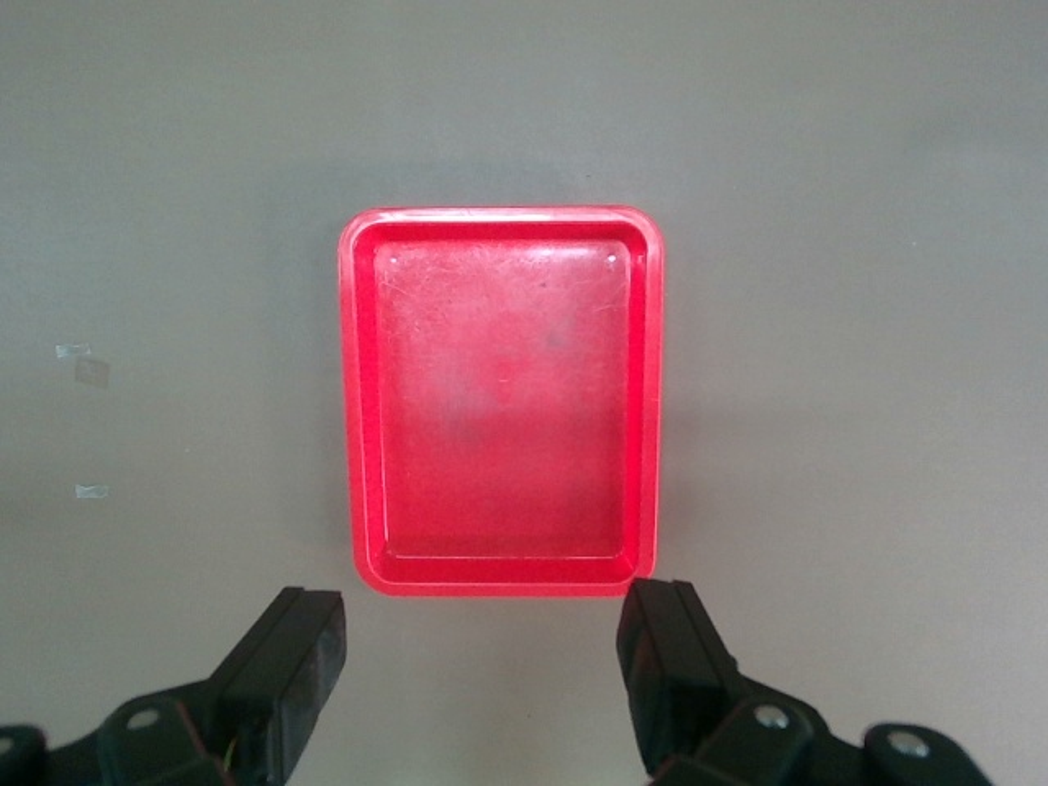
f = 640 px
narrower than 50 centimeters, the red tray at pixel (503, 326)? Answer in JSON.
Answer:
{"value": true}
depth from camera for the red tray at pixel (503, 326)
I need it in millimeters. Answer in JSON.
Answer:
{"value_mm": 554}
